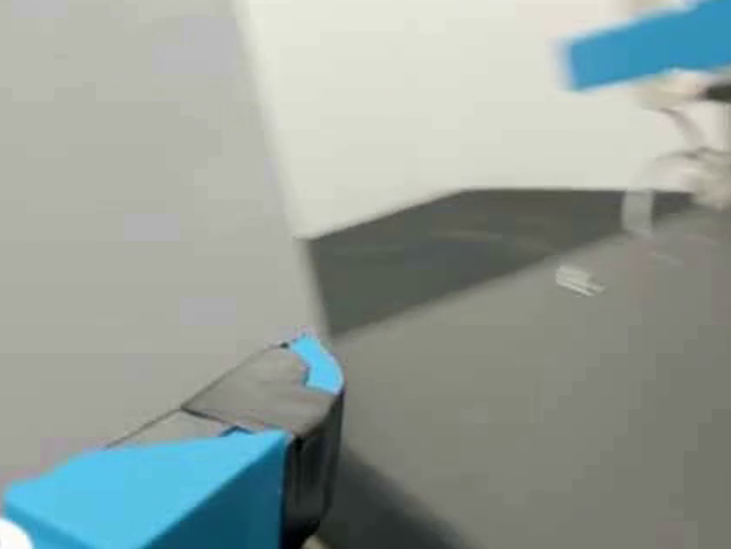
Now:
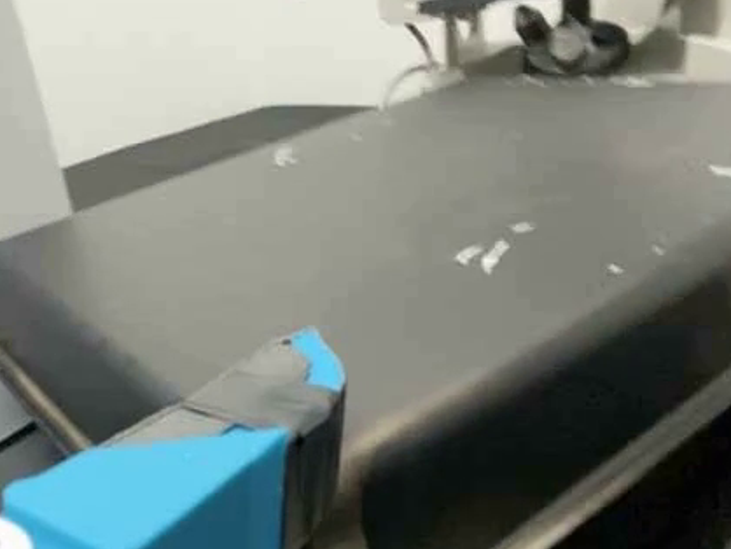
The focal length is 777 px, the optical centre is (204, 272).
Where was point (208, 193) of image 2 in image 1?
[498, 323]
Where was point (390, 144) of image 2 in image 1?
[727, 266]
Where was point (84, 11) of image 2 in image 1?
[281, 105]
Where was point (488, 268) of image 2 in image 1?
out of view
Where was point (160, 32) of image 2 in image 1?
[354, 120]
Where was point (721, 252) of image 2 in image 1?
out of view
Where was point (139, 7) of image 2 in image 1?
[334, 98]
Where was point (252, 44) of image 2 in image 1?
[452, 127]
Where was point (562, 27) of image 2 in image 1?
out of view
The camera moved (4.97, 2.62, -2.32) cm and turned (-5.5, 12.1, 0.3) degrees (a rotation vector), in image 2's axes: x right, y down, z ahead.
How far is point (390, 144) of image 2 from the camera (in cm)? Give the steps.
Same point in image 1: (727, 266)
Lens distortion: too large to triangulate
Estimated depth ~ 38.3 cm
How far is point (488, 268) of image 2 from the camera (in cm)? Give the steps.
Same point in image 1: out of view, so can't triangulate
Estimated depth ~ 23.8 cm
